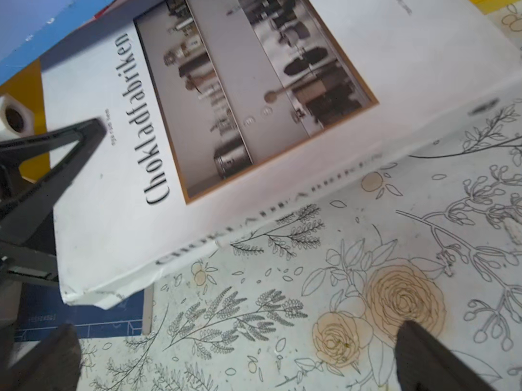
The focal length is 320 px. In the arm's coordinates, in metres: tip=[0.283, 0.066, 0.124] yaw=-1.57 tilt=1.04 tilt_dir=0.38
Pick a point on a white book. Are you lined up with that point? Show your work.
White book: pixel (280, 76)
Spot straight below the gripper: (343, 336)
Gap right in the picture ≈ 0.007 m, ignoring height (the point only appears left of the landing spot because of the viewpoint)
Gap up in the picture ≈ 0.112 m
Picture right, in the arm's axes = (cos(yaw), sin(yaw)) = (cos(-1.57), sin(-1.57)) = (0.001, -1.000)
Picture up, in the arm's axes = (-sin(yaw), cos(yaw)) = (1.000, 0.001)
Move = gap right · picture right + gap up · picture up = 0.007 · (0.001, -1.000) + 0.112 · (1.000, 0.001) = (0.112, -0.007) m
New position = tip + move = (0.283, 0.066) + (0.112, -0.007) = (0.395, 0.059) m
Distance to move = √(0.112² + (-0.007)²) = 0.112 m
Lined up (within 0.02 m)? 0.112 ≥ 0.02, so no
